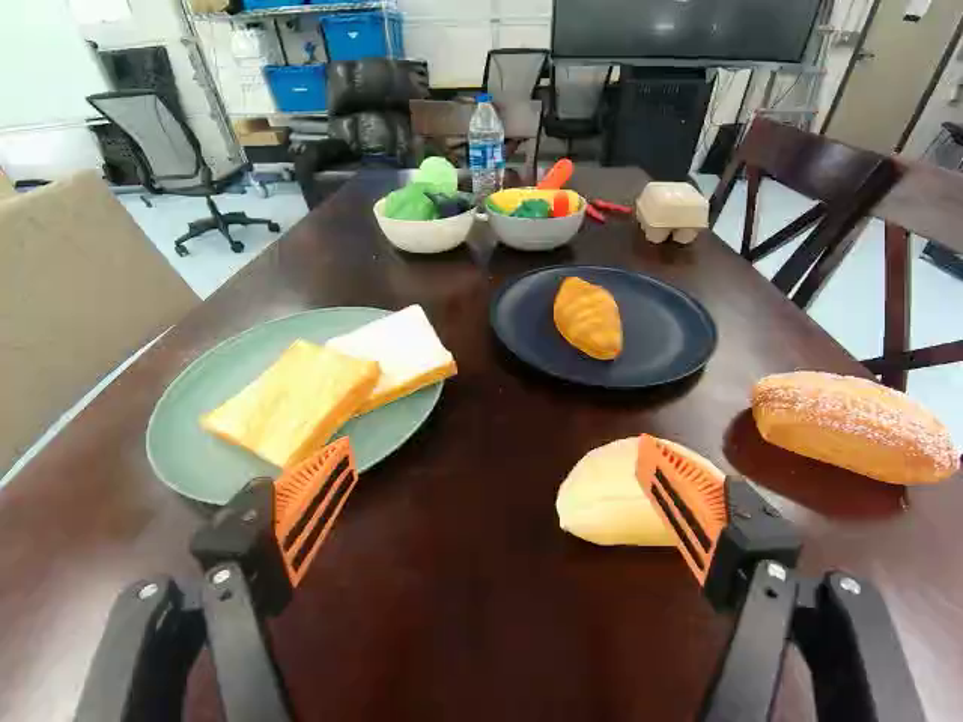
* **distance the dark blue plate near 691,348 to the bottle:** 49.0 cm.
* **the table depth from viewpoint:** 21.3 cm.
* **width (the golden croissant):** 7.4 cm.
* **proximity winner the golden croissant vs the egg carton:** The golden croissant.
